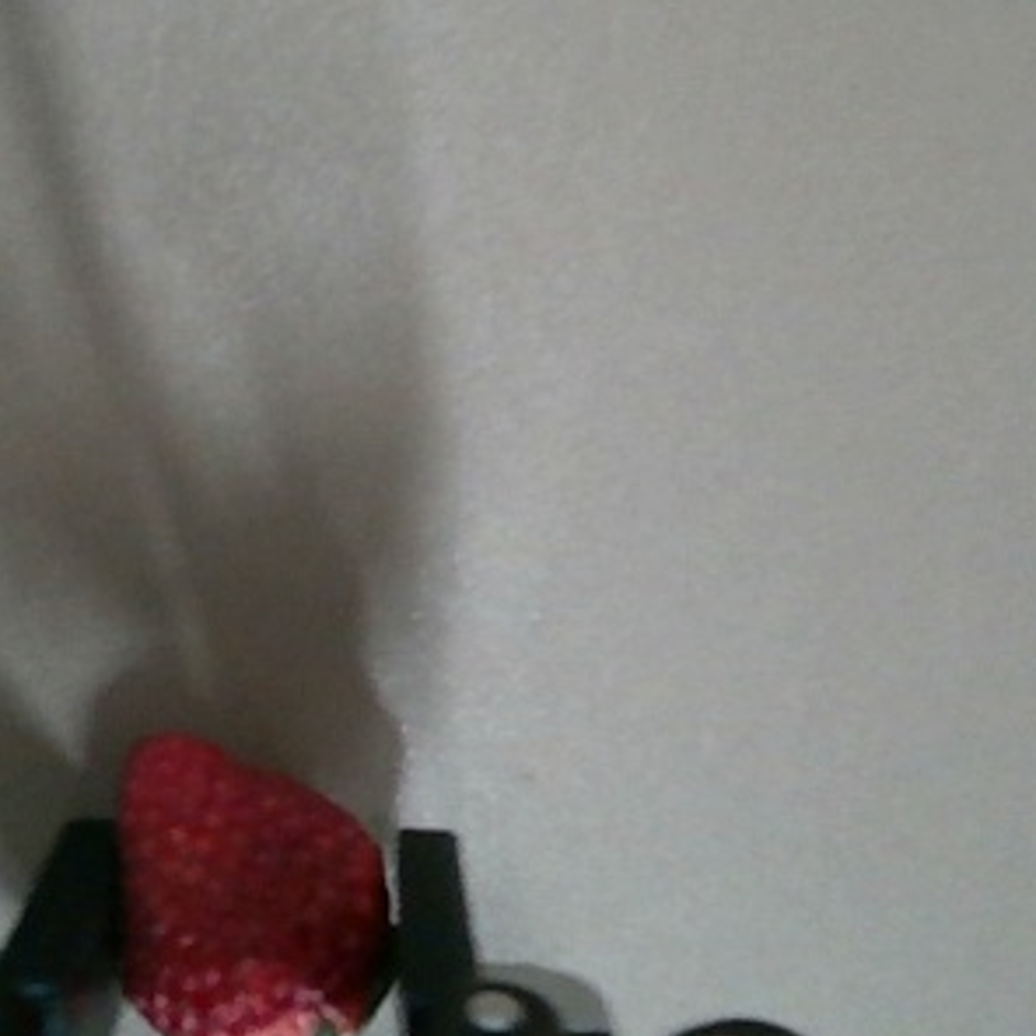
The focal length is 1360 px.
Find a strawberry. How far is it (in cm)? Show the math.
Location: (250, 911)
Edge pixels: (120, 911), (390, 911)
Span in pixels = 390 - 120 = 270 px
Actual span ≈ 2.9 cm
Distance from the camera = focal length · actual span / span in pixels = 1360 · 2.9 / 270 = 14.6 cm
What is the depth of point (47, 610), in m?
0.144
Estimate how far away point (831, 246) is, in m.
0.152
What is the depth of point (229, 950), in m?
0.137
